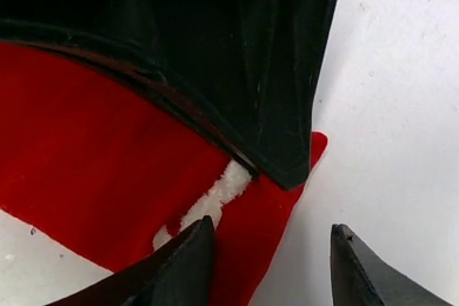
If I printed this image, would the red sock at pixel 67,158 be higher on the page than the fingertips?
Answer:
Yes
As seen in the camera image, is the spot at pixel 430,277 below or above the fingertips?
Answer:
Below
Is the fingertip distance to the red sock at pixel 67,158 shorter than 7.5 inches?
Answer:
Yes
